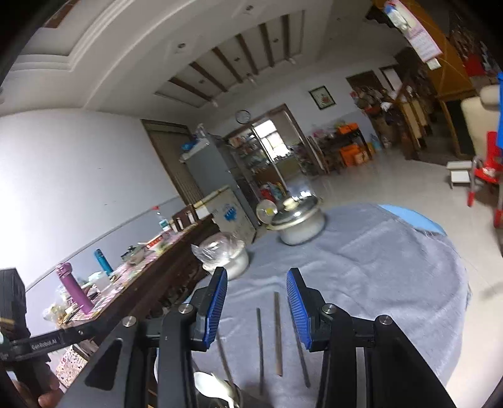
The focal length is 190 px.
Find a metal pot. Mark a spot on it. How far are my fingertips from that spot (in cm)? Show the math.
Where the fingertips would meet: at (256, 274), depth: about 12.9 cm
Metal pot: at (299, 220), depth: about 60.3 cm
Forward = object depth - fingertip depth = 60.3 - 12.9 = 47.4 cm
Right of the fingertips: about 14.0 cm
Down from the fingertips: about -4.0 cm
Total distance = sqrt(forward^2 + right^2 + down^2) = sqrt(47.4^2 + 14.0^2 + (-4.0)^2) = 49.6 cm
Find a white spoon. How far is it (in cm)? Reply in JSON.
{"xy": [201, 380], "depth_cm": 16.5}
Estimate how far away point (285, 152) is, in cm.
473.1
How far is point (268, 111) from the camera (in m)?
4.144
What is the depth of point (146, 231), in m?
1.832
